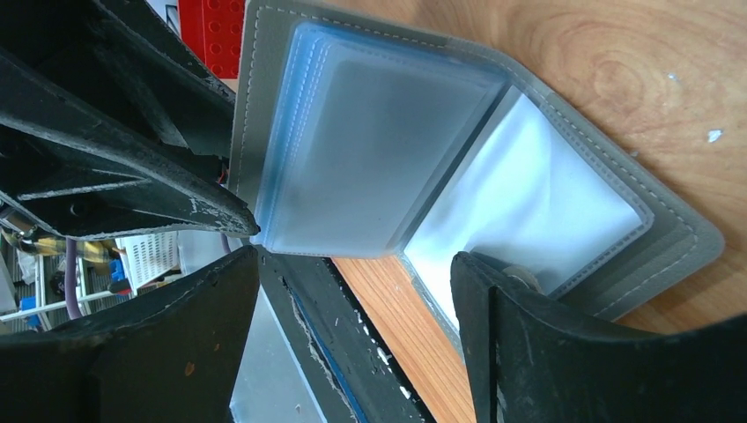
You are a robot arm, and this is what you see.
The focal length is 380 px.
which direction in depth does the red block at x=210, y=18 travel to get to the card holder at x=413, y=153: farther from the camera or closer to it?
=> Closer.
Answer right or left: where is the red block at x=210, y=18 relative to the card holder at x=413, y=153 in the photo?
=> Left.
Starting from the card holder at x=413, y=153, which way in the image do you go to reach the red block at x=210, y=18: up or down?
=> Up.
